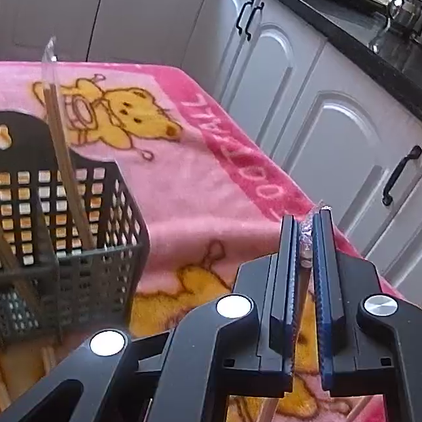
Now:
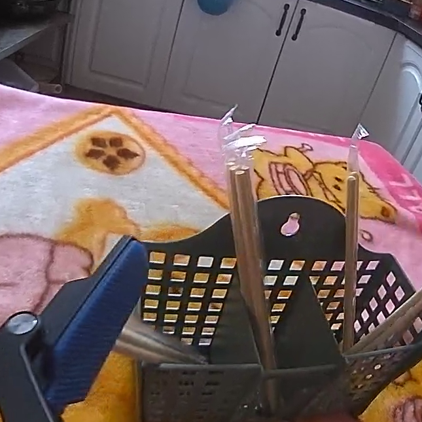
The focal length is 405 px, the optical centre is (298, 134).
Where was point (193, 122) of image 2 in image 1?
out of view
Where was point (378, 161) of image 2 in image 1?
[172, 84]
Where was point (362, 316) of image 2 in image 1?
[107, 226]
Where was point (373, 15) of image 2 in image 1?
out of view
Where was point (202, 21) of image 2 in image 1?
out of view
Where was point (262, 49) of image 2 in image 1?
out of view
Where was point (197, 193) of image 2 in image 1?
out of view
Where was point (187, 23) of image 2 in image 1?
out of view
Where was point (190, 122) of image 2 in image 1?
out of view
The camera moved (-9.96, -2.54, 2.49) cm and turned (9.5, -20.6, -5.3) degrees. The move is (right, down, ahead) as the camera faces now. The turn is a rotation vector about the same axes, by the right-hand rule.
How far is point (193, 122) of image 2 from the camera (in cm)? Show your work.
Match in image 1: out of view, so can't triangulate
Depth by eye ≈ 59.5 cm
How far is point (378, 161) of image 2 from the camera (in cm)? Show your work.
Match in image 1: (172, 84)
Lens distortion: too large to triangulate
Depth by eye ≈ 69.5 cm
